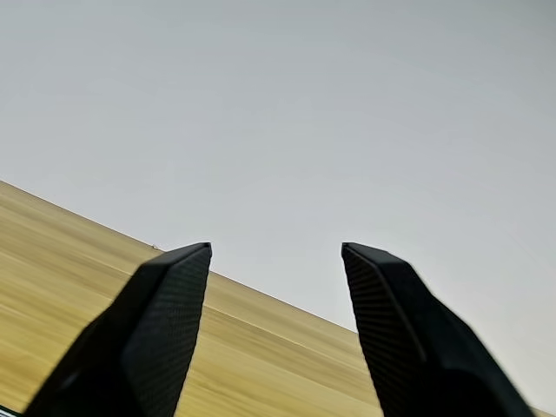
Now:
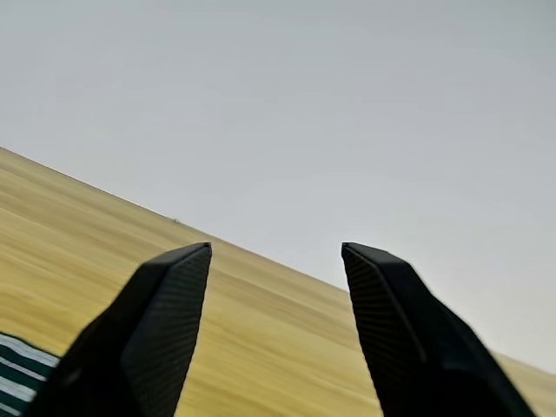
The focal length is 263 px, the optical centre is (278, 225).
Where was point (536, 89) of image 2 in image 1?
[501, 128]
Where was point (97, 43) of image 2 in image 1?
[81, 69]
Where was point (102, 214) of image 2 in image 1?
[75, 241]
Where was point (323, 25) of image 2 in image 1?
[304, 65]
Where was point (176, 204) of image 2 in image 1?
[155, 230]
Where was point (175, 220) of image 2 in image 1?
[153, 246]
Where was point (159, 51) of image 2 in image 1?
[144, 81]
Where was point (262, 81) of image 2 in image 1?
[246, 113]
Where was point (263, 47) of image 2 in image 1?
[247, 82]
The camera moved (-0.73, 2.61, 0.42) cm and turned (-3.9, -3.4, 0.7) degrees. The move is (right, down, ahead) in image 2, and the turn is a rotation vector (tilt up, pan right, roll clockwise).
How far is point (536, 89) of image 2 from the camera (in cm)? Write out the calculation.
Match in image 1: (501, 128)
Lens distortion: too large to triangulate
Depth by eye ≈ 60.3 cm
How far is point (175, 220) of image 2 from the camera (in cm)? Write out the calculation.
Match in image 1: (153, 246)
Lens distortion: small
Corrected for the turn = (153, 246) rotated by (3.9, 3.4, -0.7) degrees = (172, 229)
Shift in y = 229 - 220 = 9 px, too small to triangulate
Depth by eye ≈ 74.4 cm
